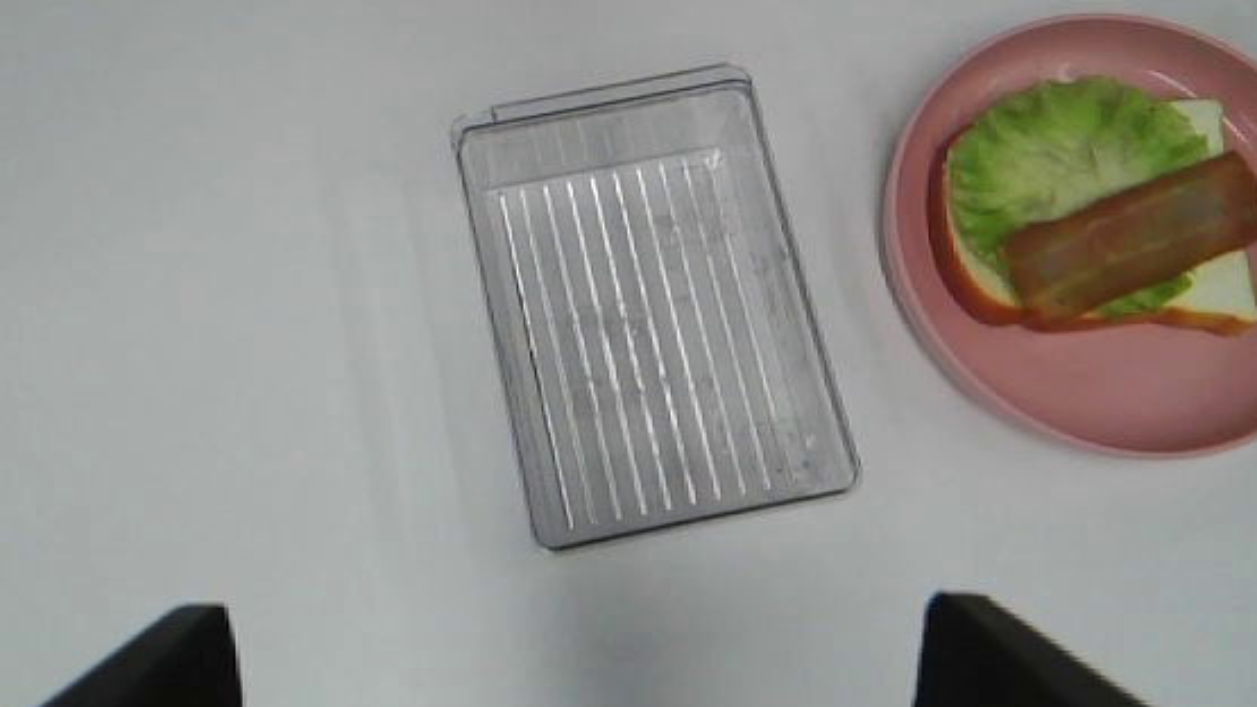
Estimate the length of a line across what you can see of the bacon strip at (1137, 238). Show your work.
Actual span ≈ 4.2 cm
Opposite edges: (1120, 194), (1155, 282)
Span in pixels = √((1155 − 1120)² + (282 − 194)²) = 95 px
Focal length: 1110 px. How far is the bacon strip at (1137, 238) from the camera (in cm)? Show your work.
Distance = focal length × actual span / span in pixels = 1110 × 4.2 / 95 = 49.1 cm
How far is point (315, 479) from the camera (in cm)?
48.4
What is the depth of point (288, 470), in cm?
48.4
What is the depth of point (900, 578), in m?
0.480
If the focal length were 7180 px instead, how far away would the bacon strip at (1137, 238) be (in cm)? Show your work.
Distance = focal length × actual span / span in pixels = 7180 × 4.2 / 95 = 317.4 cm
